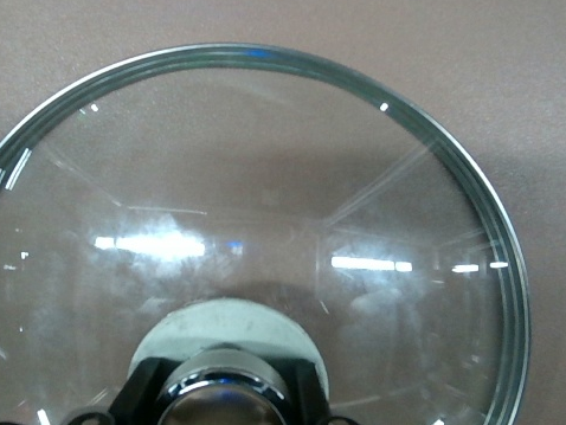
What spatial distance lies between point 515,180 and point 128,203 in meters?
0.155

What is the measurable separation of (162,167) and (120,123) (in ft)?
0.077

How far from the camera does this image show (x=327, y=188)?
0.182m

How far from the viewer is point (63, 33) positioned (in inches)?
6.76

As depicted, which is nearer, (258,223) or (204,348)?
(204,348)

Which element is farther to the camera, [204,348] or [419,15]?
[419,15]

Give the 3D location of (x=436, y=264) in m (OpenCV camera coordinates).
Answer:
(0.060, 0.021, 0.183)

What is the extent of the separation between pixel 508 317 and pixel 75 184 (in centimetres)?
18.0

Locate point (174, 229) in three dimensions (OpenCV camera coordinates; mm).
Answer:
(-43, 7, 181)

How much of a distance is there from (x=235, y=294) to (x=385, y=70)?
10.5 centimetres

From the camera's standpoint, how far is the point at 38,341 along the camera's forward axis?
186 mm

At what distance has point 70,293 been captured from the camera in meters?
0.183

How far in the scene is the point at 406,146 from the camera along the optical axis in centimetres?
18.4

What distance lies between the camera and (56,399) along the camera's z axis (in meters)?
0.191

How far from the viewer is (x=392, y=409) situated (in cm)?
18.9

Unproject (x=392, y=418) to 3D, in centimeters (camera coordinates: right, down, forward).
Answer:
(4.5, 8.5, 18.9)

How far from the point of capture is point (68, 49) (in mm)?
172

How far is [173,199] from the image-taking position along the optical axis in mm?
180

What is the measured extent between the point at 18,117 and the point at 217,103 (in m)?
0.079

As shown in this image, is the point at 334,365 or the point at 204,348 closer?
the point at 204,348

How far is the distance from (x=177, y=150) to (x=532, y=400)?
0.186 metres
